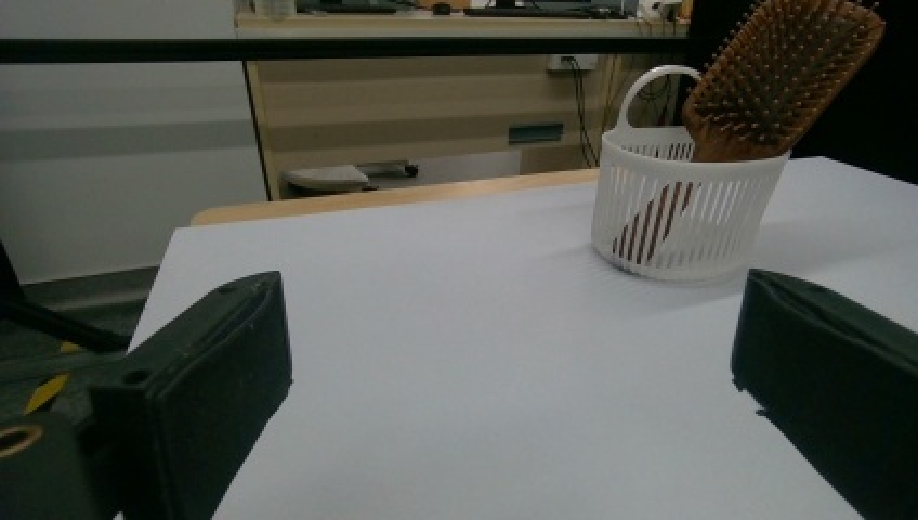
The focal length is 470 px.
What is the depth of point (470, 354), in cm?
27.8
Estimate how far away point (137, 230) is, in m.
1.31
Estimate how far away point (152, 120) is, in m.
1.21
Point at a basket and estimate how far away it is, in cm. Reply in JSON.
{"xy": [680, 209], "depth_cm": 32.1}
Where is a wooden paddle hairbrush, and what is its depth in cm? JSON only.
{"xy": [802, 44], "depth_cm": 31.5}
